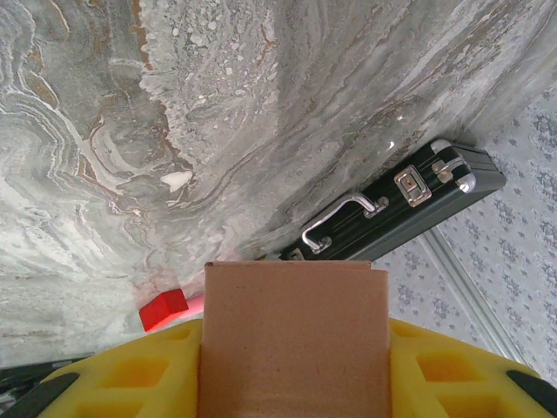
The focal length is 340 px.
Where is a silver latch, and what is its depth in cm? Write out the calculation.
Pixel: (409, 180)
Opposite edges: (402, 170), (423, 201)
Size in pixels = √((423 - 402)² + (201 - 170)²) = 37 px
Physical size ≈ 4.0 cm
Depth = focal length · physical size / size in pixels = 340 · 4.0 / 37 = 36.8 cm
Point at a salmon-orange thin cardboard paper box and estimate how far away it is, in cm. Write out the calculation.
Pixel: (294, 343)
Opposite edges: (202, 339), (388, 339)
Size in pixels = 388 - 202 = 186 px
Physical size ≈ 4.0 cm
Depth = focal length · physical size / size in pixels = 340 · 4.0 / 186 = 7.3 cm
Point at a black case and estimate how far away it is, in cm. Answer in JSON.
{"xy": [446, 178], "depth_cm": 34.9}
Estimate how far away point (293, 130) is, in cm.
21.5
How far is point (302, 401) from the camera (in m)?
0.072
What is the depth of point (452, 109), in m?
0.314
